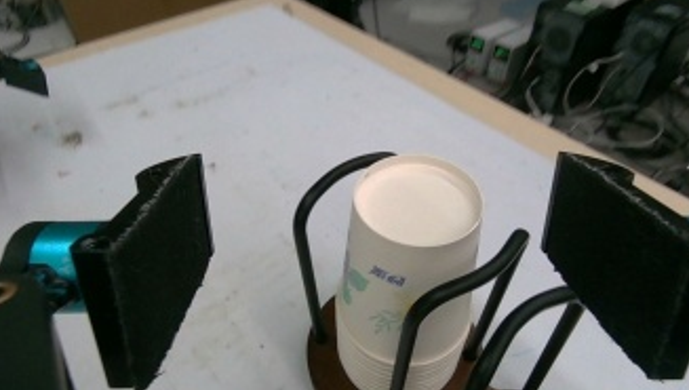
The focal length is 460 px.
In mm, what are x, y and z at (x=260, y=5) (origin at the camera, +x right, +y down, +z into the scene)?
(-139, -312, 758)

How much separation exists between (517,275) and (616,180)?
0.840 feet

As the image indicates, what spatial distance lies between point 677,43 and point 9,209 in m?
1.831

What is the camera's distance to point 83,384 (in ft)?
0.893

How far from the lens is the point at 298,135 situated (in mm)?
457

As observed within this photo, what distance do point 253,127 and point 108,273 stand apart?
0.411 metres

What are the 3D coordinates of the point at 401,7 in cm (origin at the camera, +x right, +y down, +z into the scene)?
(30.4, -100.5, 247.9)

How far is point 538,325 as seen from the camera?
0.984 ft

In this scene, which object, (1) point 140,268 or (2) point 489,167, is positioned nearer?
(1) point 140,268

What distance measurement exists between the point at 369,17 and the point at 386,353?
7.772 feet

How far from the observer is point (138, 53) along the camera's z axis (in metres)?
0.591

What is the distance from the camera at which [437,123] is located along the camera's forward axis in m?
0.471

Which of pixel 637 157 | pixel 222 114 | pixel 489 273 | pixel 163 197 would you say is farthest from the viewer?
pixel 637 157

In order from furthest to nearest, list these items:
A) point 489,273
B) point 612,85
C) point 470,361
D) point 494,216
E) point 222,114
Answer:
point 612,85 > point 222,114 > point 494,216 > point 470,361 > point 489,273

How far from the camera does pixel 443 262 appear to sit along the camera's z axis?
17.6cm

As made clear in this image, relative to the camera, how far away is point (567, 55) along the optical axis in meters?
1.496

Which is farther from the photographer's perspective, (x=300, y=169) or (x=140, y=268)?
(x=300, y=169)

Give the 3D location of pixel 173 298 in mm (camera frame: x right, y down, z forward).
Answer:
(-34, 20, 90)

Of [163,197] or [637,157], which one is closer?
[163,197]

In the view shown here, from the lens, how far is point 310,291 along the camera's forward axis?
24.4cm

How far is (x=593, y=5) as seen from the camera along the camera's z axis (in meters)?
1.473

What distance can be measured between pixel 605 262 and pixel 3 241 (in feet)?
1.373

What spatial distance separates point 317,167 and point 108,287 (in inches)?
13.88
